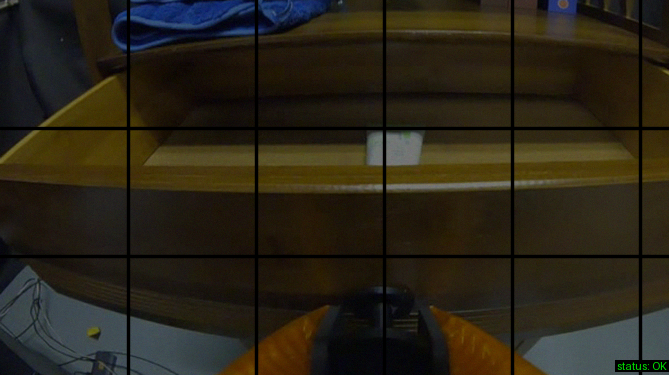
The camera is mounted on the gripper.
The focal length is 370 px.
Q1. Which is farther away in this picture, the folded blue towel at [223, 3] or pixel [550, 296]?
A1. Seen from the camera, of the folded blue towel at [223, 3] and pixel [550, 296] the further one is the folded blue towel at [223, 3].

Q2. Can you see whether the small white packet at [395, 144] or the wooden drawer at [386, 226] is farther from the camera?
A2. Comparing the small white packet at [395, 144] with the wooden drawer at [386, 226], the object at greater depth is the small white packet.

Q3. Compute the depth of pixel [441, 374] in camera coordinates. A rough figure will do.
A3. Pixel [441, 374] has a depth from the camera of 9 centimeters.

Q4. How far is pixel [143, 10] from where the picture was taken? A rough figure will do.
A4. The camera is separated from pixel [143, 10] by 25 centimeters.

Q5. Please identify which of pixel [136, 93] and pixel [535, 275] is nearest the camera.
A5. In this photo, of pixel [136, 93] and pixel [535, 275], the one closer to the camera is pixel [535, 275].

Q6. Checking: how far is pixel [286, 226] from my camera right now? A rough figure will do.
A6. Seen from the camera, pixel [286, 226] lies at a depth of 12 centimeters.

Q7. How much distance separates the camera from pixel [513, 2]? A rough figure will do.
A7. Pixel [513, 2] sits 35 centimeters from the camera.

